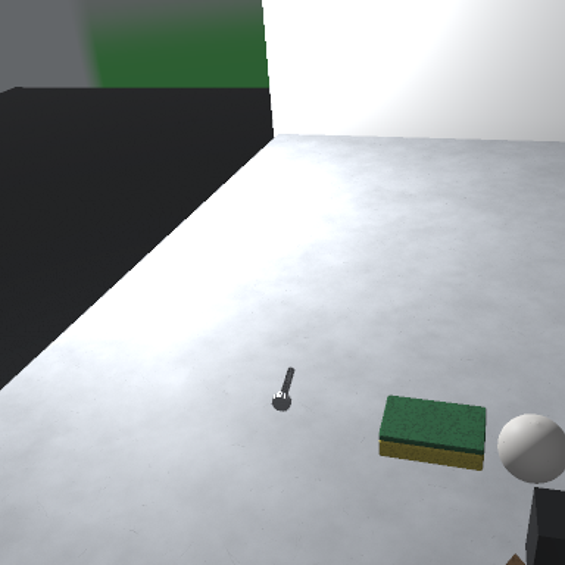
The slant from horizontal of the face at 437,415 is 0 degrees.
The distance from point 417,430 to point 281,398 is 138 millimetres.
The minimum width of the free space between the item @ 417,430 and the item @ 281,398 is 94 millimetres.
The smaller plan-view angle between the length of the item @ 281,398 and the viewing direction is 14 degrees.
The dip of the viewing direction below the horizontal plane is 30 degrees.
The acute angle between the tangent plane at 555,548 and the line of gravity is 0 degrees.
